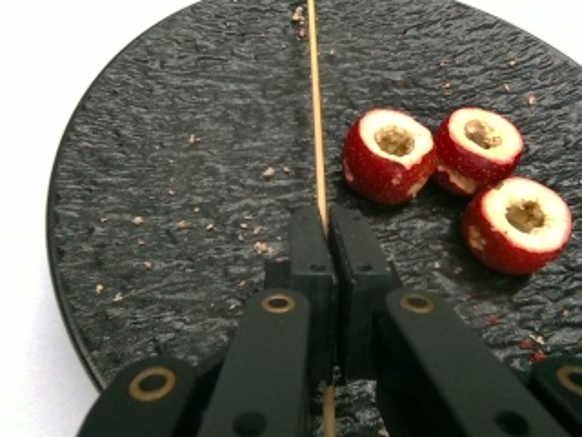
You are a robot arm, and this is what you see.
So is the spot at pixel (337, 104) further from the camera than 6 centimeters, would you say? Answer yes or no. yes
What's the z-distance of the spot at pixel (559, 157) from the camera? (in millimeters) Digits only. 153
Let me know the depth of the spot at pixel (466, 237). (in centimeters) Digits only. 12.9
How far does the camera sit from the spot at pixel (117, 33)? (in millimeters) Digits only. 180
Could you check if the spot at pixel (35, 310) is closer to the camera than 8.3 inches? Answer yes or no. yes
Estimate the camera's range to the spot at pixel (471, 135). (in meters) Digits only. 0.139
